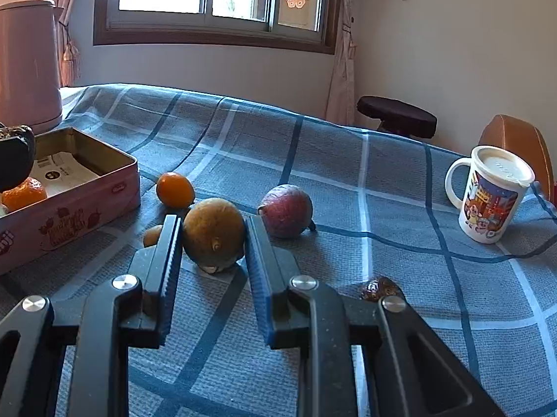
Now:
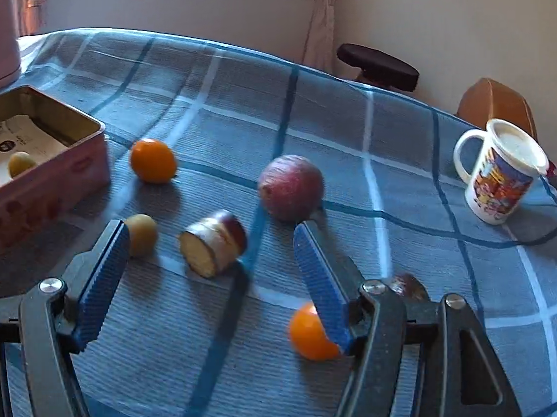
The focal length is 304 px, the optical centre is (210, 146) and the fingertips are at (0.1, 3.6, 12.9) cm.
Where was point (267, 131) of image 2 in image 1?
[273, 172]
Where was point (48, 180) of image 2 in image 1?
[90, 196]
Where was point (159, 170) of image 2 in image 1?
[180, 197]
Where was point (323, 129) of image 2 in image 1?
[323, 169]
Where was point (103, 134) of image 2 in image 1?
[136, 166]
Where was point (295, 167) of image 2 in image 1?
[286, 192]
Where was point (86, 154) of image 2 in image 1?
[122, 180]
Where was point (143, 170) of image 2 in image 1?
[167, 197]
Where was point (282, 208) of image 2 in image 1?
[275, 226]
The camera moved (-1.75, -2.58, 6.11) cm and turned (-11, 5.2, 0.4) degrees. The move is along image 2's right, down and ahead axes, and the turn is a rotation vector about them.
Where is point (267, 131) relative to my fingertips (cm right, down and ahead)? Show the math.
Match in image 1: (273, 172)
Lens distortion: small
With the camera's turn undone = (273, 172) rotated by (11, -5.2, -0.4) degrees = (245, 113)
Shift in x = 245 - 267 = -22 px
Pixels from centre = 245 - 210 = 35 px
Depth = (focal length * move right - pixels from centre * move ahead) / shift = (304 * (-1.75) - 35 * 6.11) / (-22) = (-532 - 213.85) / (-22) = -745.85 / (-22) = 33.9 cm
Right of the camera ~ 6.5 cm
Down from the camera ~ -1.6 cm
Offset = (right, down, depth) - fingertips = (6.5, -1.6, 33.9) - (0.1, 3.6, 12.9) = (6.4, -5.2, 21.0) cm
Between the fingers? no
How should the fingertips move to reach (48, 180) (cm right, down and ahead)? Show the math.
Match in image 1: (90, 196)
Lens distortion: large, but it has little effect on this depth
With the camera's turn undone = (90, 196) rotated by (11, -5.2, -0.4) degrees = (59, 139)
Shift in y = 139 - 180 = -41 px
Pixels from centre = 139 - 146 = -7 px
Depth = (focal length * move down - pixels from centre * move ahead) / shift = (304 * (-2.58) - (-7) * 6.11) / (-41) = (-784.32 - (-42.77)) / (-41) = -741.55 / (-41) = 18.1 cm
Right of the camera ~ -10.8 cm
Down from the camera ~ 2.3 cm
Offset = (right, down, depth) - fingertips = (-10.8, 2.3, 18.1) - (0.1, 3.6, 12.9) = (-10.9, -1.3, 5.2) cm
Between the fingers? no
